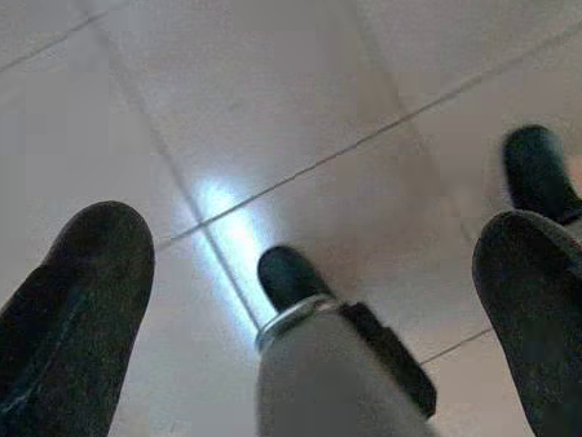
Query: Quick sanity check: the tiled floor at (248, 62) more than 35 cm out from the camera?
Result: yes
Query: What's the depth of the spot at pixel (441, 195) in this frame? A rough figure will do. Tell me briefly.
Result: Its depth is about 66 cm.
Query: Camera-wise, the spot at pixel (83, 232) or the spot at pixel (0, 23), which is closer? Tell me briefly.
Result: The spot at pixel (83, 232) is closer to the camera.
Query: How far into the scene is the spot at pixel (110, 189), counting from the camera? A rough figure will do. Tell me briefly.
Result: About 66 cm from the camera.
